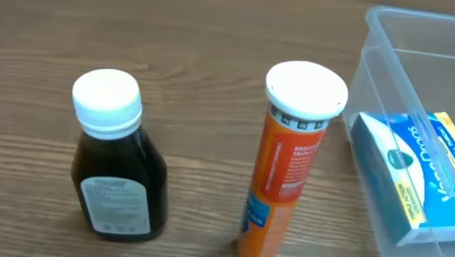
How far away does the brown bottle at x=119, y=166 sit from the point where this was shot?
The camera is 18.6 centimeters from the brown bottle at x=119, y=166.

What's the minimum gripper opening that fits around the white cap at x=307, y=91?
Looks like 3.3 centimeters.

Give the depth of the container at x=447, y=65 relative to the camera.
About 34.2 centimeters.

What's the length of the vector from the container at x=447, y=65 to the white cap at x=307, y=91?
Roughly 26.6 centimeters in a straight line.

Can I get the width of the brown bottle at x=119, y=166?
My estimate is 4.2 centimeters.

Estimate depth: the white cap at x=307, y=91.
Roughly 14.4 centimeters.

